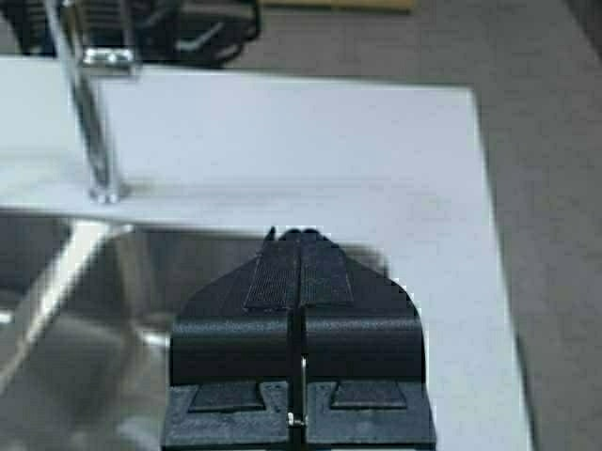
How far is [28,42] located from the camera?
67.35 inches

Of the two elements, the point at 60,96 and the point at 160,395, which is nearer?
the point at 160,395

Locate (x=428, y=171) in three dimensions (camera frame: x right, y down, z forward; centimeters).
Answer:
(14.7, -5.9, 87.5)

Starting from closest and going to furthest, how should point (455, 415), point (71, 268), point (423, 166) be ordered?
point (455, 415) → point (71, 268) → point (423, 166)

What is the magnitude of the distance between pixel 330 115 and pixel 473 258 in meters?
0.41

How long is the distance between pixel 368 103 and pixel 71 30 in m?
0.53

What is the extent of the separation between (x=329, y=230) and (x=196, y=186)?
8.18 inches

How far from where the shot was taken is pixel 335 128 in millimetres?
979

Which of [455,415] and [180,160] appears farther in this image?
[180,160]

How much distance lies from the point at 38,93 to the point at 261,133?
1.402ft

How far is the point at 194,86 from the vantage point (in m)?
1.11

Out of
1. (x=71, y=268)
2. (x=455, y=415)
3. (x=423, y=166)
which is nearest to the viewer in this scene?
(x=455, y=415)

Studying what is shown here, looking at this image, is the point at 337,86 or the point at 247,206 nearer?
the point at 247,206

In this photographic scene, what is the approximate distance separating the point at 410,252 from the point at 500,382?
0.20 m

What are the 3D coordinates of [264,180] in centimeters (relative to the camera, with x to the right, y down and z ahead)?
(-8.6, -4.4, 84.5)

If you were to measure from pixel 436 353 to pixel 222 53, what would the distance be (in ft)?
6.03

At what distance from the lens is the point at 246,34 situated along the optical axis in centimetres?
228.6

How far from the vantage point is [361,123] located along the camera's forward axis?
3.262 ft

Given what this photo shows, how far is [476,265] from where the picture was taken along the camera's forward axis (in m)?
0.71

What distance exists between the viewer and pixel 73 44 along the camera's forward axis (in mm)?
673

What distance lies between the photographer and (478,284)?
26.89 inches

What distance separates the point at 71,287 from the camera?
2.149 ft

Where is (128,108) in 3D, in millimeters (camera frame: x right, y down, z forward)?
(-336, -177, 1027)
